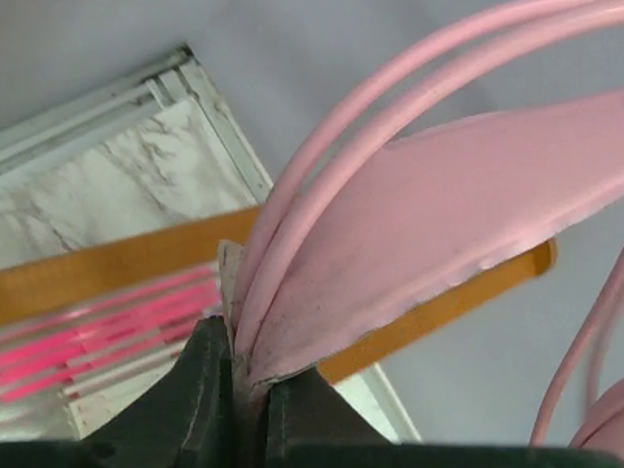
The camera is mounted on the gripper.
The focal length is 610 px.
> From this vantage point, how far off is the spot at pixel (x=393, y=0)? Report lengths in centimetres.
about 49.6 centimetres
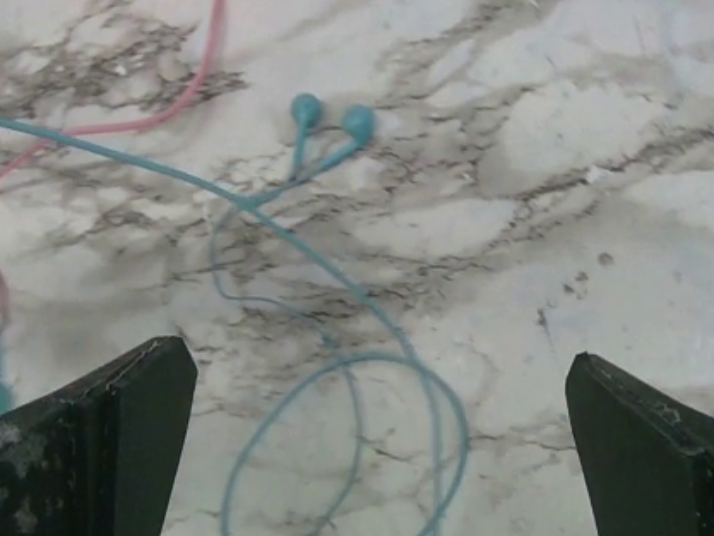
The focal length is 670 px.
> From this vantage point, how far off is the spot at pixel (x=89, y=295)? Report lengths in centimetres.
about 37.6 centimetres
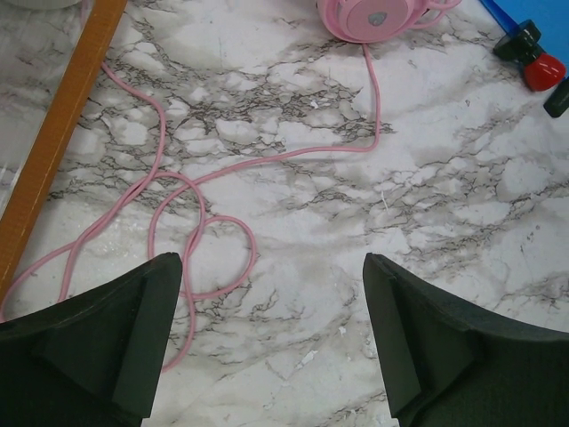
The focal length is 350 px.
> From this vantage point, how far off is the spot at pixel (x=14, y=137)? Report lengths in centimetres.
about 28.1 centimetres
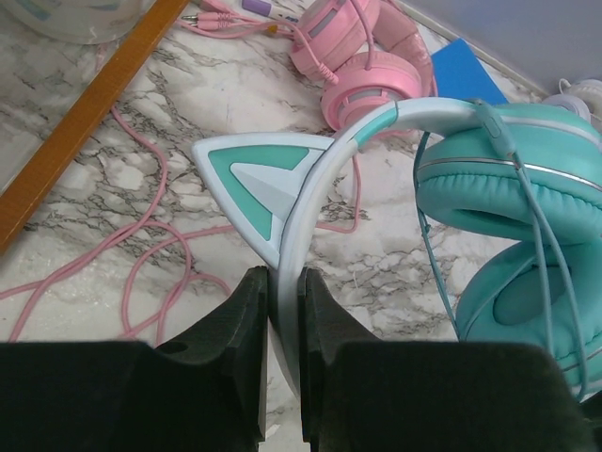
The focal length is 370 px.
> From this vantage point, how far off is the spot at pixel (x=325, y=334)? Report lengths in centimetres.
about 8.0 centimetres
